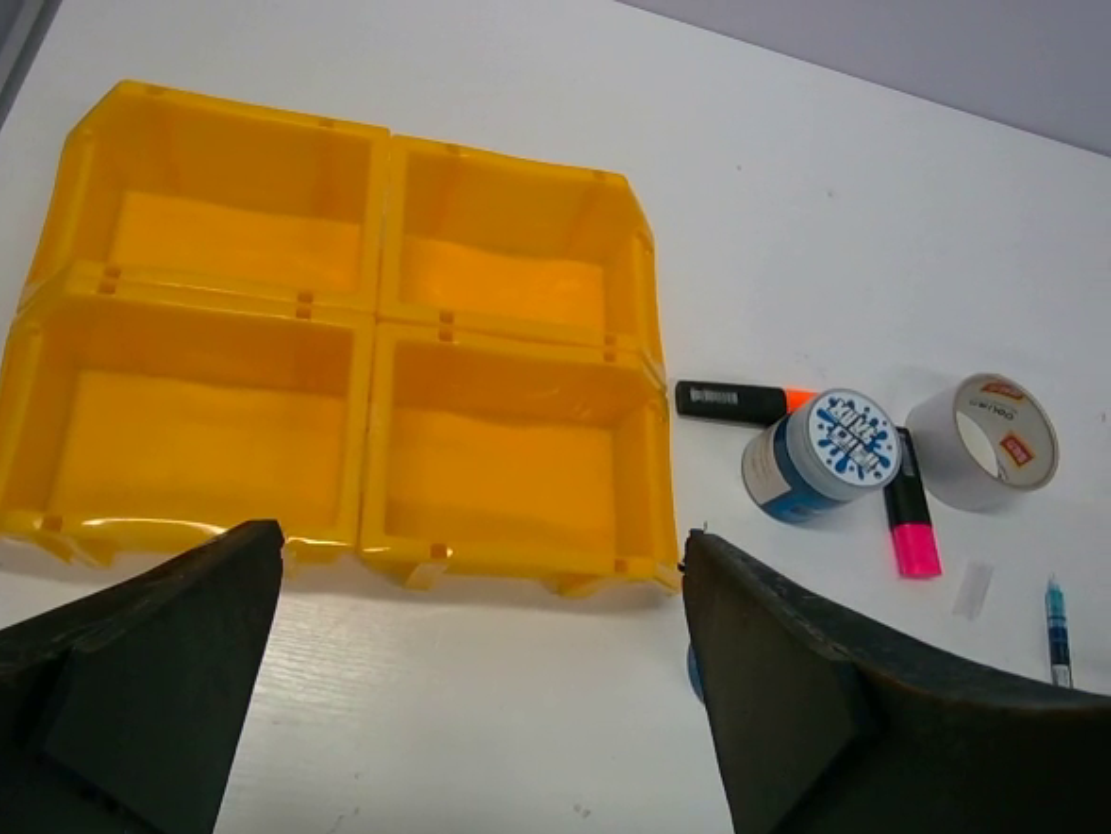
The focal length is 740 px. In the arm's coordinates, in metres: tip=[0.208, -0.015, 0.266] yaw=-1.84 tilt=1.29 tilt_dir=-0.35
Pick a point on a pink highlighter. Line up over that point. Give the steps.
Pink highlighter: at (912, 529)
Where the gripper would land: (369, 677)
Gap right in the picture ≈ 0.338 m
Gap up in the picture ≈ 0.101 m
Picture right, in the arm's axes = (cos(yaw), sin(yaw)) = (cos(-1.84), sin(-1.84)) = (-0.266, -0.964)
Picture up, in the arm's axes = (-sin(yaw), cos(yaw)) = (0.964, -0.266)
Move = gap right × picture right + gap up × picture up = 0.338 × (-0.266, -0.964) + 0.101 × (0.964, -0.266) = (0.007, -0.353) m
New position = tip + move = (0.208, -0.015) + (0.007, -0.353) = (0.215, -0.368) m
Length of the move = √(0.007² + (-0.353)²) = 0.353 m
Lined up to begin with (within 0.02 m)? 0.353 ≥ 0.02, so no
